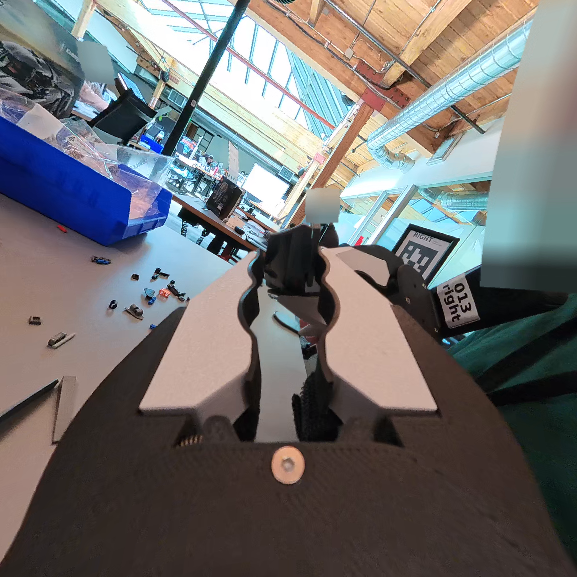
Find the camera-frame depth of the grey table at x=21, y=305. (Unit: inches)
roughly 9.8 inches

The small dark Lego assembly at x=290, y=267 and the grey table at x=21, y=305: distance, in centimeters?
roughly 27.4 centimeters

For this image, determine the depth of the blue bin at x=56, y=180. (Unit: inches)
roughly 15.2 inches

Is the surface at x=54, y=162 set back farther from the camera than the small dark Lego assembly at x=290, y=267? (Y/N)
Y

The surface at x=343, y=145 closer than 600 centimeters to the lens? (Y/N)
Y

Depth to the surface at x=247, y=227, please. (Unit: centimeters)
roughly 239.9 centimeters

